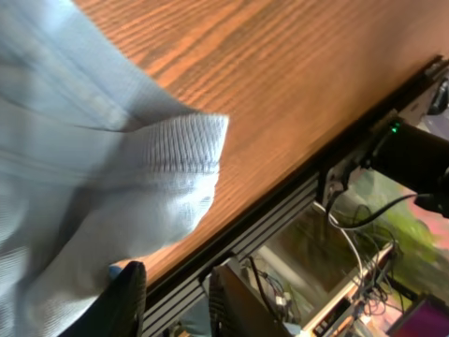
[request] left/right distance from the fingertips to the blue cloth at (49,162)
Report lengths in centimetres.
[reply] Left 6.9 cm
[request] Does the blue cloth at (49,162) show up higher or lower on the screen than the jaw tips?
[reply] Higher
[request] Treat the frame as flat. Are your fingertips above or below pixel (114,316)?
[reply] Above
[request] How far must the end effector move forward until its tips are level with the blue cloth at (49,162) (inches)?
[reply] About 3.0 in
